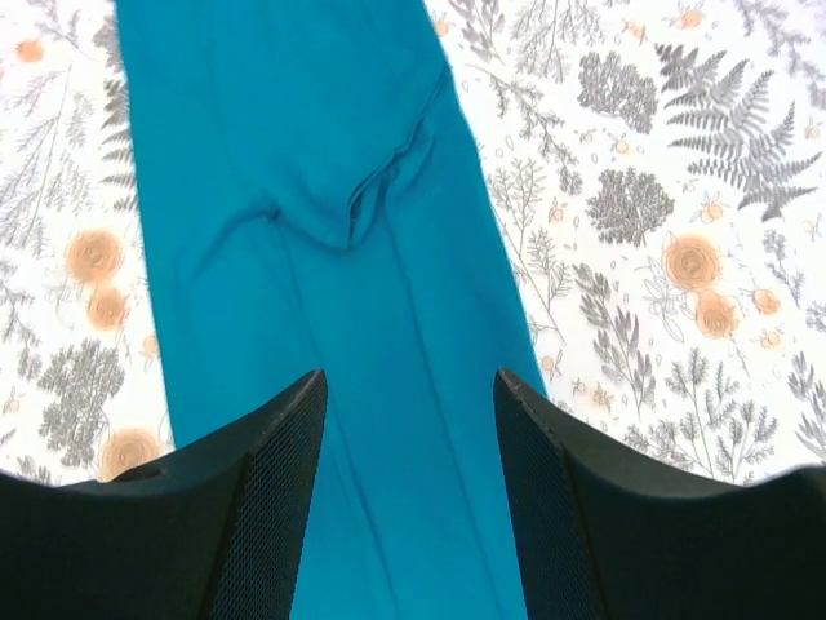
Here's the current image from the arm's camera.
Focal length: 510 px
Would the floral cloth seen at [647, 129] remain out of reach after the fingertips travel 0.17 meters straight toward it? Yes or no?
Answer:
yes
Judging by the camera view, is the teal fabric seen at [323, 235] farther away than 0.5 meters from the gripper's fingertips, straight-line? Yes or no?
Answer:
no
